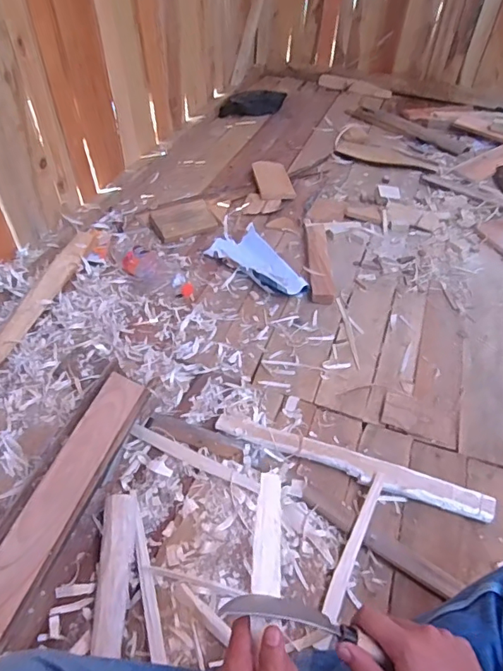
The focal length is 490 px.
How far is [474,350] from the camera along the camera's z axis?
1.017 metres

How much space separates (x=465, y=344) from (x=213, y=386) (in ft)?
1.758

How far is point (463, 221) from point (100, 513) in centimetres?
114.5

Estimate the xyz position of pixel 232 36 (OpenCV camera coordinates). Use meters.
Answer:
(-0.073, -1.131, 1.871)

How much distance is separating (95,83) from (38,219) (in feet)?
1.171

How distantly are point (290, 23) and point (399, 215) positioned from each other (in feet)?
4.107

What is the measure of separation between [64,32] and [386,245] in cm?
86.7

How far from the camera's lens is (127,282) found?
1079 mm

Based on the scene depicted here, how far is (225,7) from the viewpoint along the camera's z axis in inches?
68.79

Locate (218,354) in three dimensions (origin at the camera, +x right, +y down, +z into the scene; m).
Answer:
(-0.064, 0.037, 0.955)

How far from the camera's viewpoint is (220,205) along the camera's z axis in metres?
1.308

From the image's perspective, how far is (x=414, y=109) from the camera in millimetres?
1879

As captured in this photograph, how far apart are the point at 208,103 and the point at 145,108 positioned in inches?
16.44

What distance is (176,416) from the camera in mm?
843

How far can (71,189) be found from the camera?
1.189 m

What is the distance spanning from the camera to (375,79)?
6.811 feet

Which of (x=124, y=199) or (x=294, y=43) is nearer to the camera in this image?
(x=124, y=199)

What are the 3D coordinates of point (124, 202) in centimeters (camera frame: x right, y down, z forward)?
(-33.4, -35.0, 130.2)

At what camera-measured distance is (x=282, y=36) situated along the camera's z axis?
6.909ft

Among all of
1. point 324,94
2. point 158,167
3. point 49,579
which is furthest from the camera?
point 324,94

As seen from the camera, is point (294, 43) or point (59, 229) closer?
point (59, 229)

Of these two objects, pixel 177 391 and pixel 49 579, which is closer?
pixel 49 579

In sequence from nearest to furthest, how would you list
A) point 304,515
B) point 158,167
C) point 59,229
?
1. point 304,515
2. point 59,229
3. point 158,167
